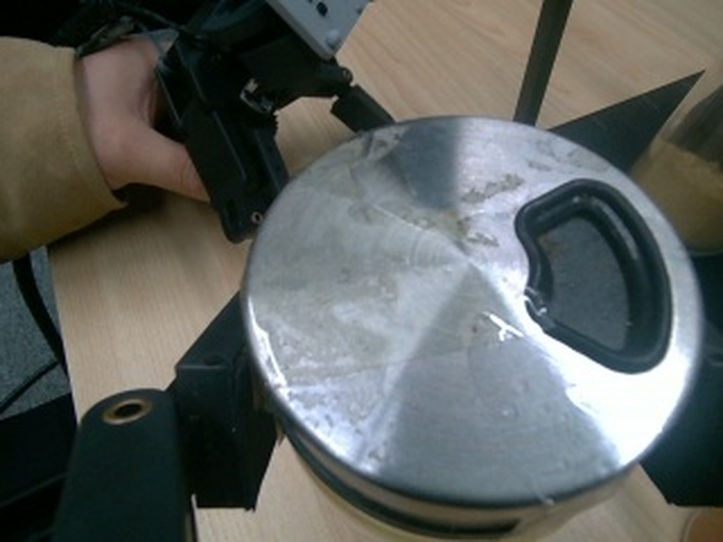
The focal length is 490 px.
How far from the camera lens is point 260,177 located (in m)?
0.212

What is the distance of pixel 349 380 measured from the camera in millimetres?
65

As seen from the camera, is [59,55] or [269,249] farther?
[59,55]

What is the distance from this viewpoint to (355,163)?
85 mm

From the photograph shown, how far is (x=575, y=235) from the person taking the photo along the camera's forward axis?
2.99 inches

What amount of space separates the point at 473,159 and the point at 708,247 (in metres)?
0.203

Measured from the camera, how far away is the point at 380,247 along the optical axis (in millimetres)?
76

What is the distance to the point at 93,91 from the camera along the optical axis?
0.223m

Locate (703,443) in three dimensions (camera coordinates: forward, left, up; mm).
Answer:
(71, -52, -26)

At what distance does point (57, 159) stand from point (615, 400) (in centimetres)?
23.1

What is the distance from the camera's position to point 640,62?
0.348 meters

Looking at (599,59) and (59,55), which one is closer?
(59,55)

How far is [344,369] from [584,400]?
0.032m

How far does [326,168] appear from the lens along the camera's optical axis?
0.085 metres

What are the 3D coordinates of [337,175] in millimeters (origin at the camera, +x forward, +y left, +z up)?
(84, 4, 16)

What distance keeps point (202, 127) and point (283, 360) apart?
17.2 cm

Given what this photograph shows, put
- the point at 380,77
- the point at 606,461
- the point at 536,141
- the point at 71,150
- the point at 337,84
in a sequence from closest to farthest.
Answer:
the point at 606,461 < the point at 536,141 < the point at 71,150 < the point at 337,84 < the point at 380,77
